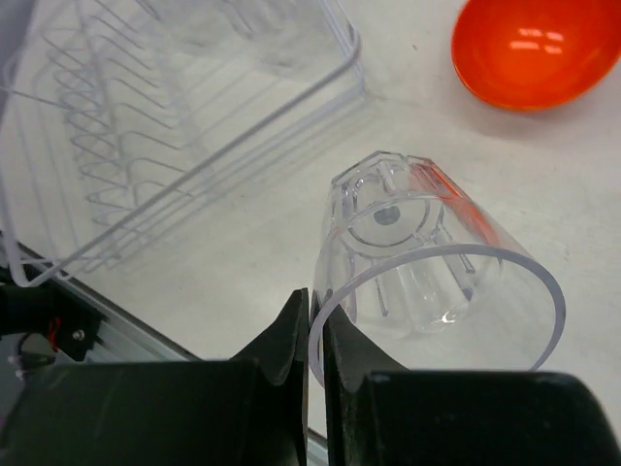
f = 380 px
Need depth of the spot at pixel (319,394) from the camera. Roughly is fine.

37 cm

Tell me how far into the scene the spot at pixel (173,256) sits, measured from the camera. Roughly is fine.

45 cm

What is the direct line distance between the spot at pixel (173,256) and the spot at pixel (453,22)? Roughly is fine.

38 cm

